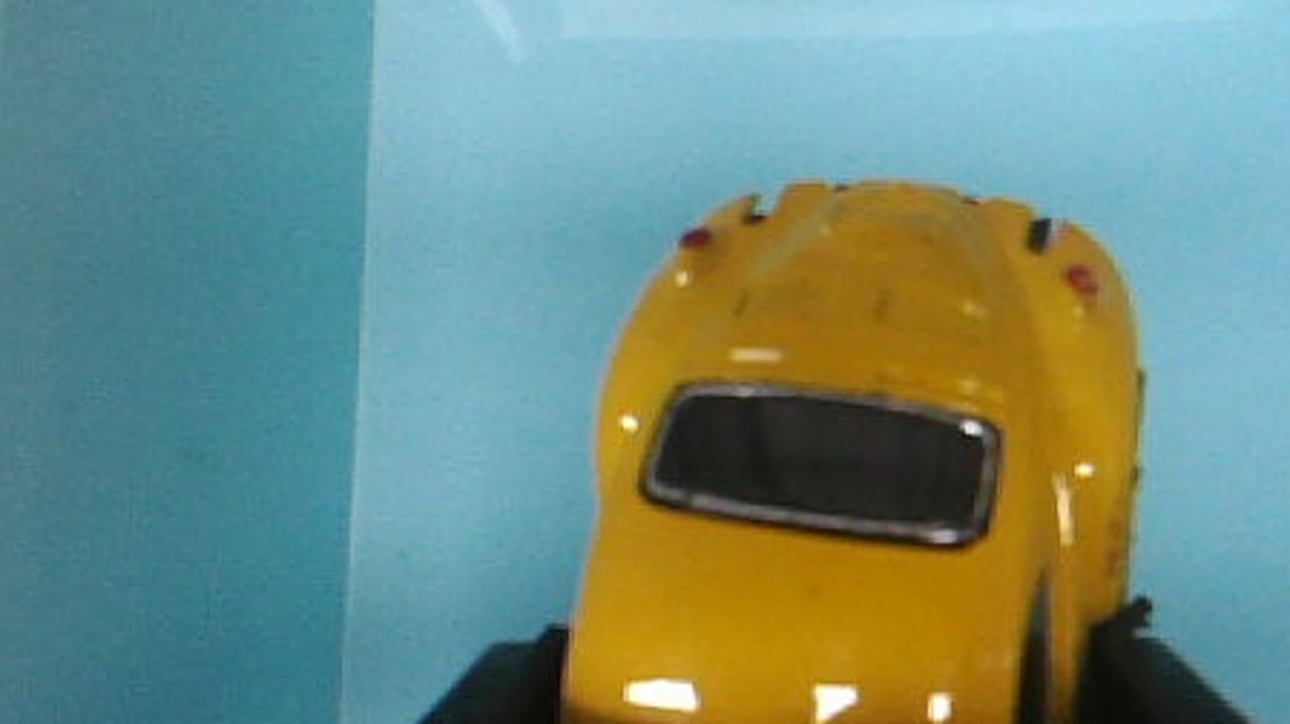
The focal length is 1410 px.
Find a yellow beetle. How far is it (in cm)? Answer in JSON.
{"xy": [866, 441], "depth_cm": 10.9}
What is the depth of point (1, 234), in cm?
16.2
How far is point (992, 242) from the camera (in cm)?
12.7
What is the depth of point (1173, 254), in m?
0.257
